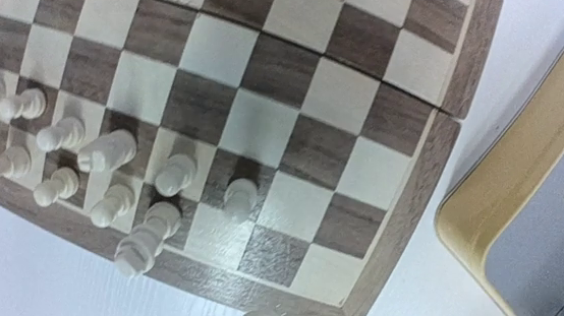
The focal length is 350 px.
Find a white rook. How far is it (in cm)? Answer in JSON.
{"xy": [137, 250], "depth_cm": 13.1}
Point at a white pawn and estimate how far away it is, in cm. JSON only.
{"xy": [63, 184], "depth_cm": 16.2}
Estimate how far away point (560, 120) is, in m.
0.143
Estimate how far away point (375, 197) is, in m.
0.172
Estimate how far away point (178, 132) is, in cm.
16.5
